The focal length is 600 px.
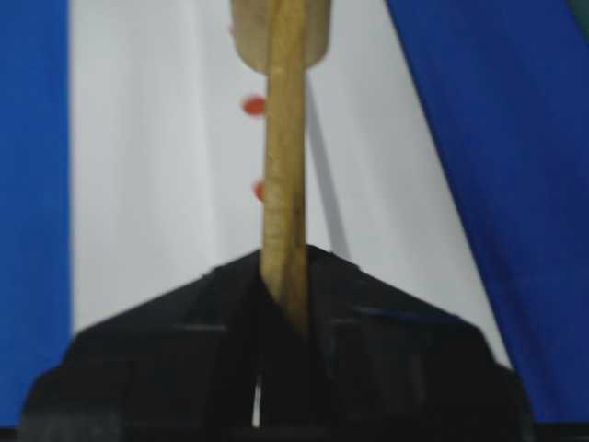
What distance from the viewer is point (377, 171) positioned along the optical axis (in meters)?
0.37

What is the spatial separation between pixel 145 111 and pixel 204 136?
4.8 cm

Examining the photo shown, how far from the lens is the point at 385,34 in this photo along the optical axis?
1.418 feet

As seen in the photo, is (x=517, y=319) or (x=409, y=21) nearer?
(x=517, y=319)

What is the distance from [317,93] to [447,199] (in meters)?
0.12

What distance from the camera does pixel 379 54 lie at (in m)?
0.42

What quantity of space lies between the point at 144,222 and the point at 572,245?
248 mm

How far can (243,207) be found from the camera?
1.185 ft

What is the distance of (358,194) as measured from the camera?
364 mm

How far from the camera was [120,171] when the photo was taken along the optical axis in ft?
1.25

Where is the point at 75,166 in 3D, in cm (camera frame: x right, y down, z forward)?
(-13.8, -4.1, 38.5)

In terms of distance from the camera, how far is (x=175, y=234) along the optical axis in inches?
13.92

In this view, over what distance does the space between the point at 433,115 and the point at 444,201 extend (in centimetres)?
6.6

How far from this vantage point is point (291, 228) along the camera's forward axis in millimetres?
121

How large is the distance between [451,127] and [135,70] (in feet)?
0.73

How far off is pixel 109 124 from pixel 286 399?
32.8 cm

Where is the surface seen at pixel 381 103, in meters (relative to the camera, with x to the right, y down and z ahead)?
(0.060, -0.084, 0.399)

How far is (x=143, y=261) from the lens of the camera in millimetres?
346

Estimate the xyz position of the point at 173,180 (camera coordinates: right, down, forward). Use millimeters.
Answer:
(-73, -31, 374)
